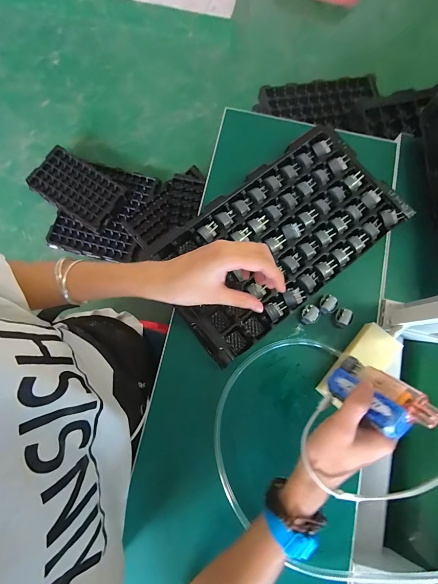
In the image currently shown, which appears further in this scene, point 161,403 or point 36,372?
point 161,403

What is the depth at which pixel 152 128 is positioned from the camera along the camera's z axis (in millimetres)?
1354

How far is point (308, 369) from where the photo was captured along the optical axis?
409 millimetres

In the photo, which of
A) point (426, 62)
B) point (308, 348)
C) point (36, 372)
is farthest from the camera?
point (426, 62)

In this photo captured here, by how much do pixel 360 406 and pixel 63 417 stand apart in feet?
0.876

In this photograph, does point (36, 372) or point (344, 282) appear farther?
point (344, 282)

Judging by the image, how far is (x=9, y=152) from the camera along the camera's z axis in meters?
1.327

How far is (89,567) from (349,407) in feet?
0.882

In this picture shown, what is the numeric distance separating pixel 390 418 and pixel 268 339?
0.185m

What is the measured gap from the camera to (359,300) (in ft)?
1.409

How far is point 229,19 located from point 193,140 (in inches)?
29.66

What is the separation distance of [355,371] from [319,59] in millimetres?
1805

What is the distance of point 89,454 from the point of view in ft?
0.935

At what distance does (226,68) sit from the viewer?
1435mm

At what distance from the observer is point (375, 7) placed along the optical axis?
5.051 ft

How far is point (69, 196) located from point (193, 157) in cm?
55.5

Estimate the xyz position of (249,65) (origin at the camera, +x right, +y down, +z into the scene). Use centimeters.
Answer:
(15.5, -113.6, 144.7)

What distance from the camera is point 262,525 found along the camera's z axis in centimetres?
29.5

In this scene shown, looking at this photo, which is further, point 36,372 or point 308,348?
point 308,348

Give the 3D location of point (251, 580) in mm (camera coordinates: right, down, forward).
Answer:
(31, 277, 277)

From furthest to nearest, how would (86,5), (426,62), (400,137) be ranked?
(426,62), (86,5), (400,137)

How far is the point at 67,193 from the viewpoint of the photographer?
4.031 ft

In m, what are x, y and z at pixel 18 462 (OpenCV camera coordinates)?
(-0.141, 0.120, 0.204)
